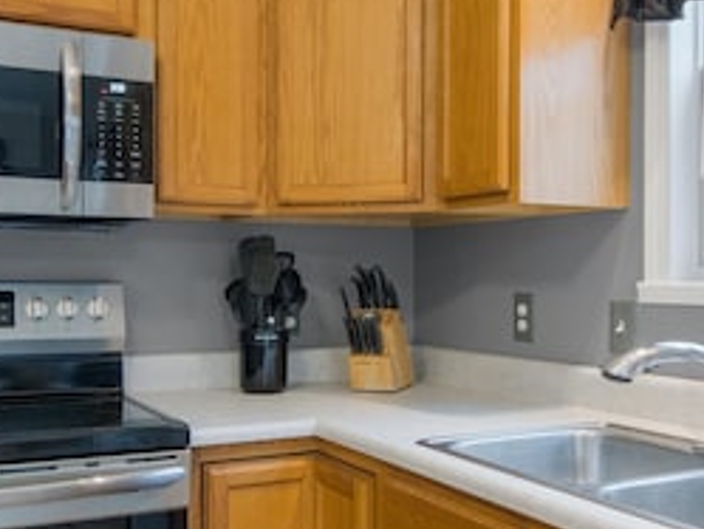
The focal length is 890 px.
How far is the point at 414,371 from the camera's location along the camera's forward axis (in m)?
2.76

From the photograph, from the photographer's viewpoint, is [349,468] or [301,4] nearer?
[349,468]

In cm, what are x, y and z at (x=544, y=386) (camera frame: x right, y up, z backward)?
(49, -31, -227)

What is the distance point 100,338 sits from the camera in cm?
235

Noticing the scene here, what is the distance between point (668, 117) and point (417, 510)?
3.38 ft

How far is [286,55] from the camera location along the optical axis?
2.32 meters

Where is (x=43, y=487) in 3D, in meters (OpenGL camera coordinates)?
(-0.59, -0.43, -1.70)

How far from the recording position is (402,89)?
2.20 metres

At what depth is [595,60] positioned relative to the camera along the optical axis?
204 centimetres

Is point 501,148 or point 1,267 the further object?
point 1,267

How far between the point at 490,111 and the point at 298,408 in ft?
2.73

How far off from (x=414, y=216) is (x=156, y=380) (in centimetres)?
85

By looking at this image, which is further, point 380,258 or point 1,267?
point 380,258

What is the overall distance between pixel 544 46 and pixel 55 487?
1.37m

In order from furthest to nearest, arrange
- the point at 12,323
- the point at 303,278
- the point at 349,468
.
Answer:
the point at 303,278
the point at 12,323
the point at 349,468

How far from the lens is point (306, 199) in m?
2.29

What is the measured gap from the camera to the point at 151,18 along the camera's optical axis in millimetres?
2194

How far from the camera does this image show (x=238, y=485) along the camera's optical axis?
1945mm

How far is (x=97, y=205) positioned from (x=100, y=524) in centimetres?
73

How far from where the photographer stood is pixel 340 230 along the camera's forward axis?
2.76m

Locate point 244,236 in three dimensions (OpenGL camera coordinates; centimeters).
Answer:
(-32, 8, -262)

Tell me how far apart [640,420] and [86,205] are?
4.42ft

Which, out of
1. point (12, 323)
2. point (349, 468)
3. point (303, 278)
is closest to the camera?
point (349, 468)
